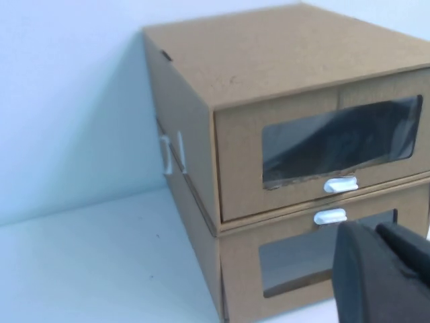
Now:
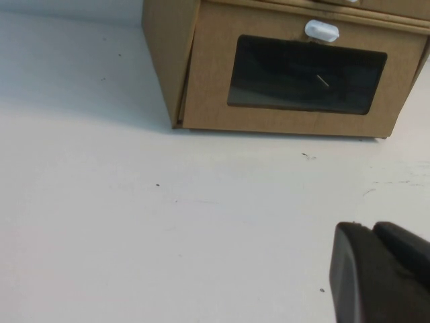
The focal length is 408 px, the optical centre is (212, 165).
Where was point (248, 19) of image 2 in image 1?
[262, 233]
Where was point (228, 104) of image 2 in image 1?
[265, 296]
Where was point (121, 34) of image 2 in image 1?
[152, 205]
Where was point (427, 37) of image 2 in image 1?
[428, 184]
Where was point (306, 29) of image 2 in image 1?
[315, 220]
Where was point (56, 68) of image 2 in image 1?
[108, 278]
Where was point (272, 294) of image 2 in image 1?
out of view
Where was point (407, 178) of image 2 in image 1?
out of view
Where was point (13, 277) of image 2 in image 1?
out of view
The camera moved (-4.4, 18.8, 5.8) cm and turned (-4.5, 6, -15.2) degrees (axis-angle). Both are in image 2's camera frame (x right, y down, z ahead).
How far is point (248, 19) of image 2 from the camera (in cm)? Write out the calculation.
Same point in image 1: (262, 233)
Lens distortion: small
Corrected for the turn = (262, 233) rotated by (4.5, -6, 15.2) degrees = (204, 205)
Shift in y = 205 − 19 = 186 px
Pixels from centre = 205 − 165 = 40 px
Depth = (focal length × move down − pixels from centre × move ahead) ÷ shift = (408 × 18.8 − 40 × 5.8) ÷ 186 = (7670.4 − 232) ÷ 186 = 7438.4 ÷ 186 = 40.0 cm
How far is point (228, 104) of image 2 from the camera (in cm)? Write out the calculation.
Same point in image 1: (265, 296)
Lens distortion: small
Corrected for the turn = (265, 296) rotated by (4.5, -6, 15.2) degrees = (191, 265)
Shift in y = 265 − 104 = 161 px
Pixels from centre = 265 − 165 = 100 px
Depth = (focal length × move down − pixels from centre × move ahead) ÷ shift = (408 × 18.8 − 100 × 5.8) ÷ 161 = (7670.4 − 580) ÷ 161 = 7090.4 ÷ 161 = 44.0 cm
